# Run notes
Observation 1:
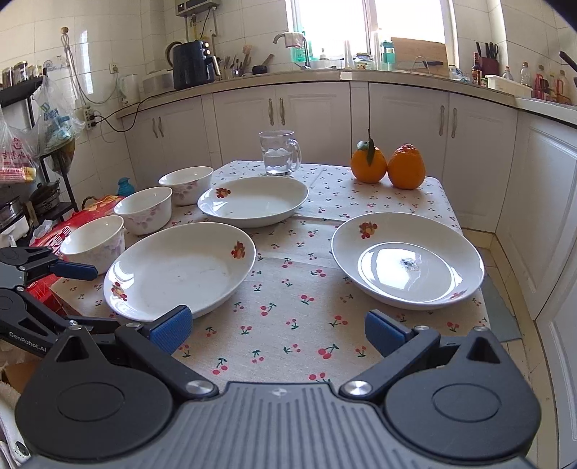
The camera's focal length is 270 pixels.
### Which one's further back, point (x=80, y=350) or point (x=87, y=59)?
Point (x=87, y=59).

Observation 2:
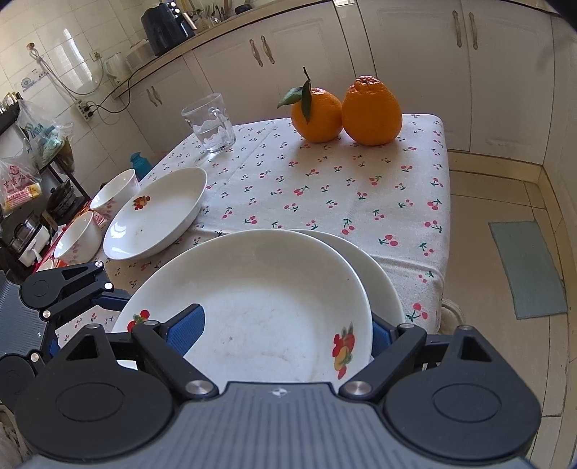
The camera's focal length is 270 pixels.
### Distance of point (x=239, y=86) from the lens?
About 113.8 cm.

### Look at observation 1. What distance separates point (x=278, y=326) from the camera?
About 24.2 cm.

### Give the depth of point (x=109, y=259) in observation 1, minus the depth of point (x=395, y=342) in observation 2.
23.2 cm.

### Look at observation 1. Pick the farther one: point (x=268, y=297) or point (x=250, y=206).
Point (x=250, y=206).

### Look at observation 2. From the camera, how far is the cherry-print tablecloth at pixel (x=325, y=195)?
About 28.8 cm.

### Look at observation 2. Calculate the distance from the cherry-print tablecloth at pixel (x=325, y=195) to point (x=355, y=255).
About 13.7 cm.

